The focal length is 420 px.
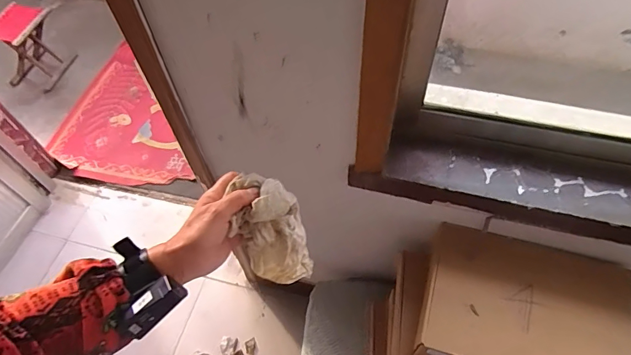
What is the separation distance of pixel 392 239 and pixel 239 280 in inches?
29.61

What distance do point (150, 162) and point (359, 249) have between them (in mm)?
1189

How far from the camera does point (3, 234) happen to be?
1.584 metres

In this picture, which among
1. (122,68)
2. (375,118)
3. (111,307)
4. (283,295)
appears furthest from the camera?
(122,68)

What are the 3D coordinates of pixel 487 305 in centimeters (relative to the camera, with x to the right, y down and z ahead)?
(31.4, 23.5, 76.1)

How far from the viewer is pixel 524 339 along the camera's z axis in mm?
725

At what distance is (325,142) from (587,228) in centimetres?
46.5

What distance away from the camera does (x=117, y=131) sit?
6.486ft

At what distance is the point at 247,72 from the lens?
2.162 ft

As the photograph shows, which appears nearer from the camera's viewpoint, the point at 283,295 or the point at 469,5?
the point at 283,295

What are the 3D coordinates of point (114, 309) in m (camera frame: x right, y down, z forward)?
(-0.209, 0.137, 0.429)

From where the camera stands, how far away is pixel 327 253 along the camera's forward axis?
3.802ft

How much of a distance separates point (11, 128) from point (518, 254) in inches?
70.02

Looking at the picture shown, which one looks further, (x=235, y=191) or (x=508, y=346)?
(x=508, y=346)

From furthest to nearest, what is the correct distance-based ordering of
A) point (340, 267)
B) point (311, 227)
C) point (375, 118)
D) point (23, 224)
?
point (23, 224), point (340, 267), point (311, 227), point (375, 118)

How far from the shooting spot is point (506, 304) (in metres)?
0.760

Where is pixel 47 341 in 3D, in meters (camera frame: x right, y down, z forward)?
(-0.266, 0.163, 0.408)

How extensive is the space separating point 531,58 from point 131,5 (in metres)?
1.936

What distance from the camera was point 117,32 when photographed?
2332 millimetres

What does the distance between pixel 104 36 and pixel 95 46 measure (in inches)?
3.16

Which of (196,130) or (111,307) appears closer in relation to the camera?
(111,307)

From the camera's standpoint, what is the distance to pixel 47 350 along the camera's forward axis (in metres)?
0.407

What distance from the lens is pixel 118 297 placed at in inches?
17.17
